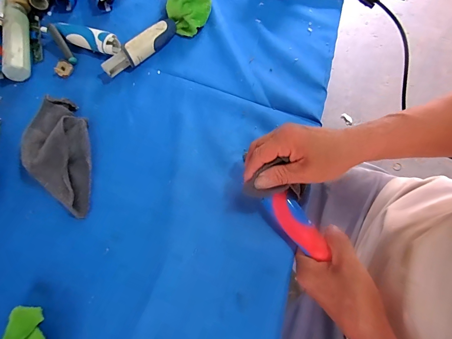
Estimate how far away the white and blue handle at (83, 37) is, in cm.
43.4
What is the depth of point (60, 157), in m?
0.354
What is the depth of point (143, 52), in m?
0.411
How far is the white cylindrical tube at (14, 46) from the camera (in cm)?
43.4
